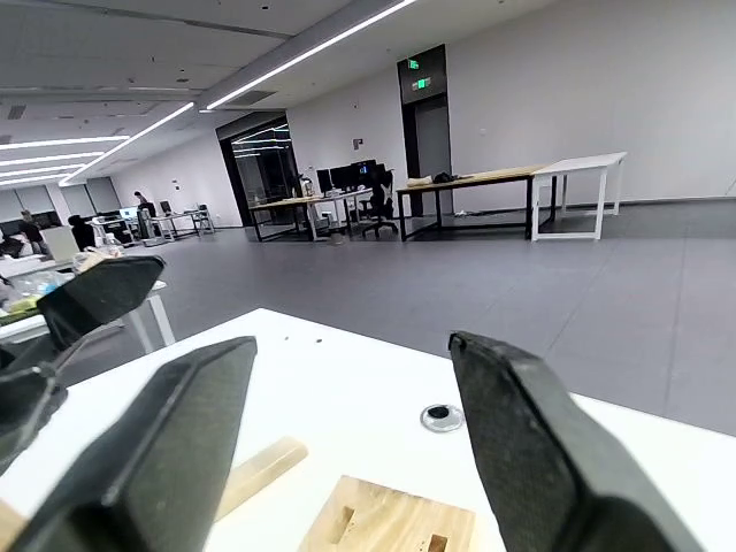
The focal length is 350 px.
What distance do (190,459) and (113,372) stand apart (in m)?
0.766

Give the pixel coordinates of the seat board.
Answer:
(391, 523)

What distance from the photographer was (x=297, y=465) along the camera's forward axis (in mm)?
373

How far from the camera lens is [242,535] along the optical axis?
11.91 inches

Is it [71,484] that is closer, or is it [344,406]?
[71,484]

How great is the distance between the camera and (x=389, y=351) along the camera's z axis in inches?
21.61

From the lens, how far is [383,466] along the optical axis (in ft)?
1.136

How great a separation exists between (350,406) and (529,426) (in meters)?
0.405

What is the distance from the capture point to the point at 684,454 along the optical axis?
298mm

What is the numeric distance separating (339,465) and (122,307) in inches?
10.14

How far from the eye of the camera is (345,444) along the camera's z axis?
0.388m

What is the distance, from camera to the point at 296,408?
467 mm

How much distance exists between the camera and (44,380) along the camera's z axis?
0.153m

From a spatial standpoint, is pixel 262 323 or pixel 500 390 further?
pixel 262 323

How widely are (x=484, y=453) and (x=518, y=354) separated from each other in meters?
0.024

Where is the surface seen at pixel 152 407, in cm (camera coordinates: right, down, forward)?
(-3.7, 1.9, 6.2)

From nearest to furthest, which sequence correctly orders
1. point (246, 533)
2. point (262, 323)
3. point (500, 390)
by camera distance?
point (500, 390)
point (246, 533)
point (262, 323)

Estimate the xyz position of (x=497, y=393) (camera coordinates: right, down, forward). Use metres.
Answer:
(0.027, 0.019, 0.072)
